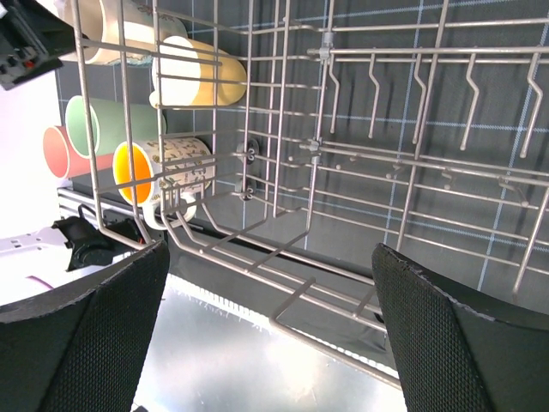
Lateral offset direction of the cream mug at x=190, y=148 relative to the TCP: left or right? Left
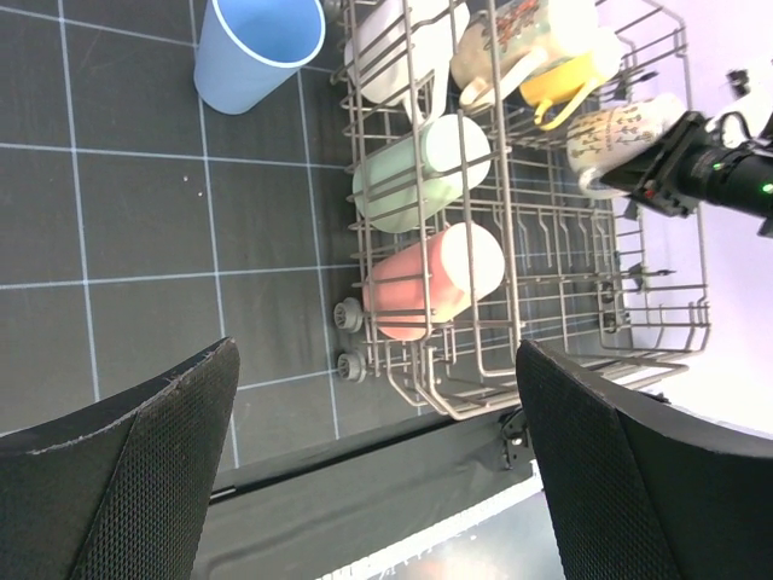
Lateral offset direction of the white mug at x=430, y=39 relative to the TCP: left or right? Right
